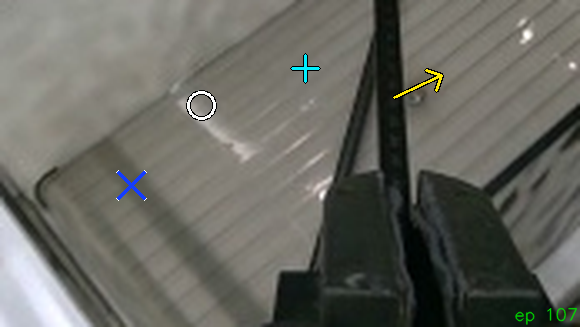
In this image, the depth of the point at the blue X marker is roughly 27 centimetres.
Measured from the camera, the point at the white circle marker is 28 centimetres away.
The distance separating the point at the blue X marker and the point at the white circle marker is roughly 4 centimetres.
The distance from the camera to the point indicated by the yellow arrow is 27 centimetres.
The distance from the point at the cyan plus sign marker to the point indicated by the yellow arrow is 5 centimetres.
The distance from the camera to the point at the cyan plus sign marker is 28 centimetres.
